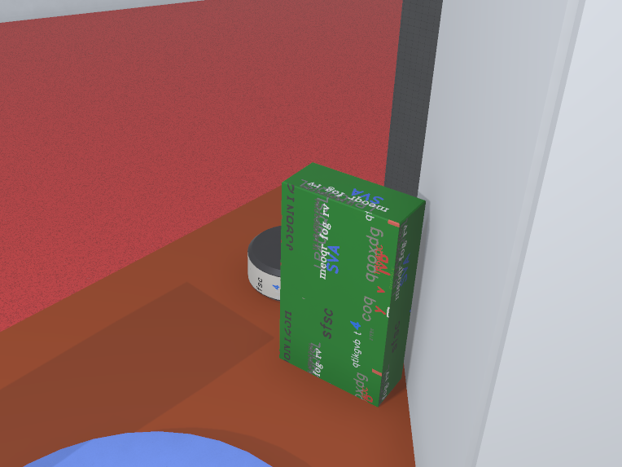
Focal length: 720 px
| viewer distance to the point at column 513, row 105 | 28.9 centimetres |
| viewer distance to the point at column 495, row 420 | 32.4 centimetres |
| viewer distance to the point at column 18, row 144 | 238.0 centimetres |
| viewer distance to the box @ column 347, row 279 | 50.6 centimetres |
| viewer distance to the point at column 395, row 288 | 49.1 centimetres |
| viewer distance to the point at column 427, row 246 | 49.5 centimetres |
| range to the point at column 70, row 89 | 279.3 centimetres |
